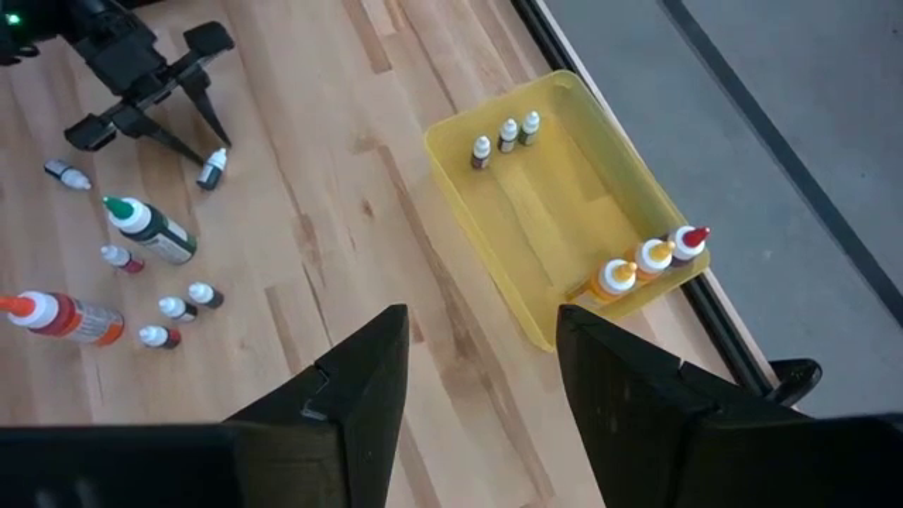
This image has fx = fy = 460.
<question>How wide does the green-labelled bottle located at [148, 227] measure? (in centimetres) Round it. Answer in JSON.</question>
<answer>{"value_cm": 3}</answer>
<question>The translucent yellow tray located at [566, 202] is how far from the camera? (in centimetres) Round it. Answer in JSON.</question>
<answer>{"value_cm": 52}</answer>
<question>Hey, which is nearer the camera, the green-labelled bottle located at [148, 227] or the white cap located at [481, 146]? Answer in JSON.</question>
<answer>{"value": "green-labelled bottle"}</answer>
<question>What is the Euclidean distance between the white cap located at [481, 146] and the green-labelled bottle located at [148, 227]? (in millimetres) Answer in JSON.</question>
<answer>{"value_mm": 323}</answer>
